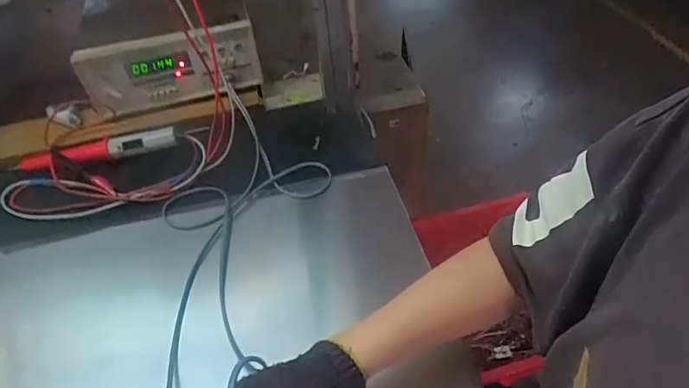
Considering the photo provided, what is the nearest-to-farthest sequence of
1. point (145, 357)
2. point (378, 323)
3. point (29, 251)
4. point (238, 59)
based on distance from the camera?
point (378, 323)
point (29, 251)
point (145, 357)
point (238, 59)

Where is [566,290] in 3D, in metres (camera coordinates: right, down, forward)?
(0.167, 0.072, 0.372)

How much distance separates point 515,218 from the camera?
18.27 inches

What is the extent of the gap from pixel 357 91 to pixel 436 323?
1.988ft

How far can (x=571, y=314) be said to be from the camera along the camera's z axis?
0.380 m

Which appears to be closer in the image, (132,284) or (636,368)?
(636,368)

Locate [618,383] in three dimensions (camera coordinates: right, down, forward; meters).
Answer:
(0.146, 0.101, 0.265)

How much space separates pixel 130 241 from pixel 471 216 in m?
0.893

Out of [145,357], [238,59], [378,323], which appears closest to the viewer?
[378,323]

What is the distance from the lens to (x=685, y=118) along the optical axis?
0.897 feet

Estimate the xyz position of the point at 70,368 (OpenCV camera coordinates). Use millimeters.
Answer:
(-394, 250, 700)

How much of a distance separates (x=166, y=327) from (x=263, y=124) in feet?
1.288

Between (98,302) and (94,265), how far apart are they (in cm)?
5.9

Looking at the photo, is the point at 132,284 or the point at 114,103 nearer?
the point at 132,284

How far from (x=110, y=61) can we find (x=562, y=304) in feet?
2.383

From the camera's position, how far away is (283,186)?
0.720 m

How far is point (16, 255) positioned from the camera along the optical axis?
659 millimetres

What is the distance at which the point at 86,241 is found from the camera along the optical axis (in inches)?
26.63

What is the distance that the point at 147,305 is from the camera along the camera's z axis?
72.9 cm

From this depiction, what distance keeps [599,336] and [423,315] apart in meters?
0.172

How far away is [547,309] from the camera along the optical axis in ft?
1.338

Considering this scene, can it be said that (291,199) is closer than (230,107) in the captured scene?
Yes

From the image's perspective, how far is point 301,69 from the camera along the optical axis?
97.7 centimetres
